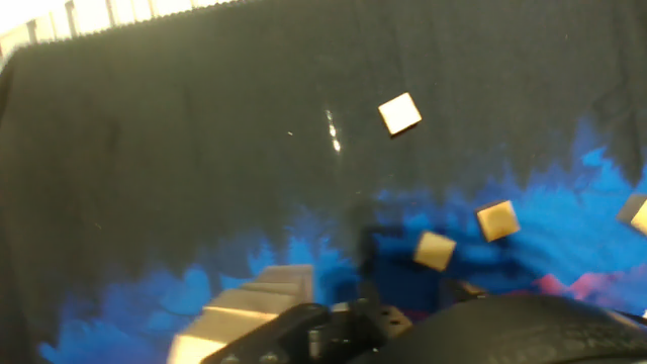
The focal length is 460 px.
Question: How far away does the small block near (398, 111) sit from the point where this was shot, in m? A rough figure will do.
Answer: 0.44 metres

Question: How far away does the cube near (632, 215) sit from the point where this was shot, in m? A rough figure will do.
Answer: 0.44 metres

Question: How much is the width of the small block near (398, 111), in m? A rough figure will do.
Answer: 0.03 metres

